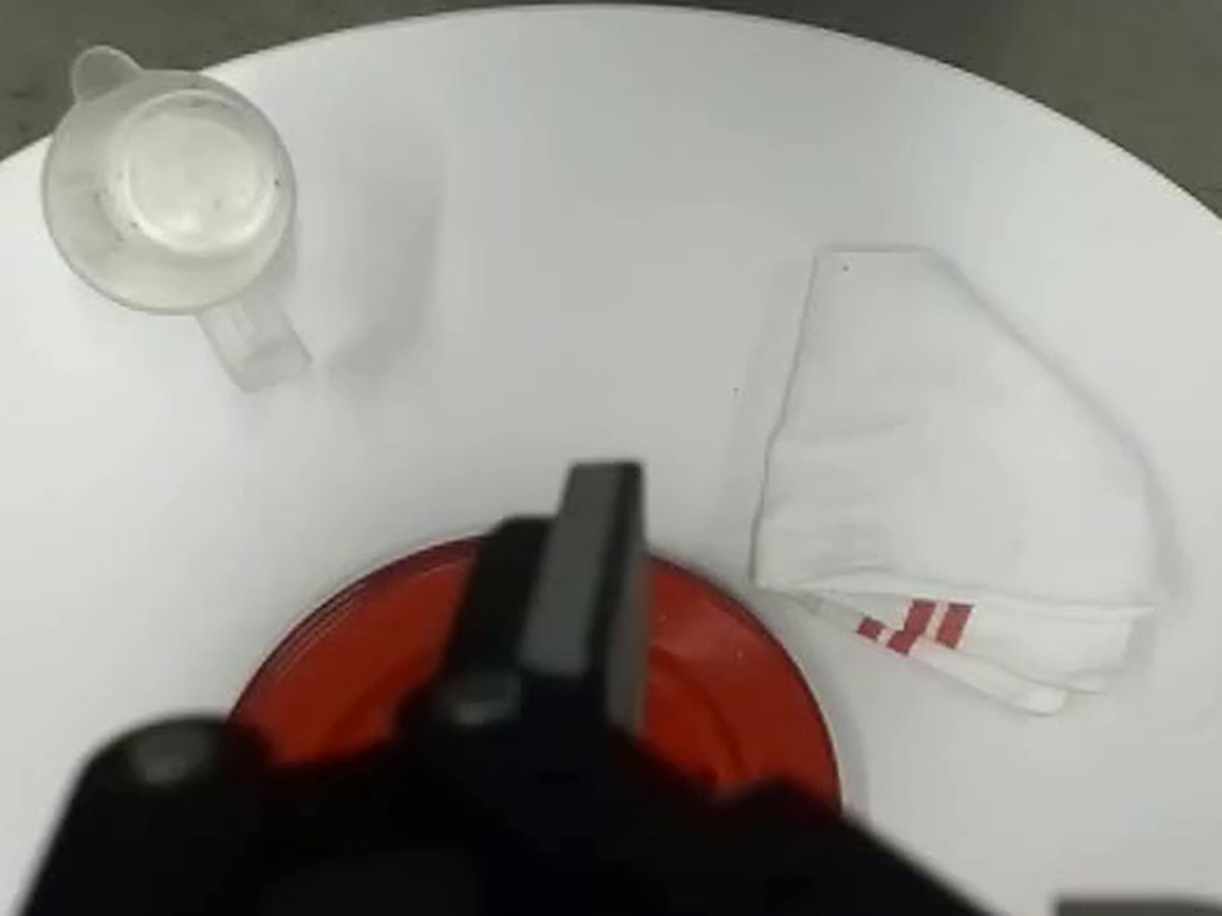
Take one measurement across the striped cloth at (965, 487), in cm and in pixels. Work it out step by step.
Actual size ≈ 14.7 cm
Edge pixels: (890, 649), (1033, 345)
Apparent size = √((1033 - 890)² + (649 - 345)²) = 336 px
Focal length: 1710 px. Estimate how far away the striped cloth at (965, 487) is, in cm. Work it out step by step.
Depth = focal length × actual size / apparent size = 1710 × 14.7 / 336 = 74.8 cm
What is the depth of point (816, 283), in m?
0.722
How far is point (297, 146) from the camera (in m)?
0.674
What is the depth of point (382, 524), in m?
0.701
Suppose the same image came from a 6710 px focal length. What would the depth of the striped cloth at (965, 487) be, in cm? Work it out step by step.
Depth = focal length × actual size / apparent size = 6710 × 14.7 / 336 = 293.6 cm
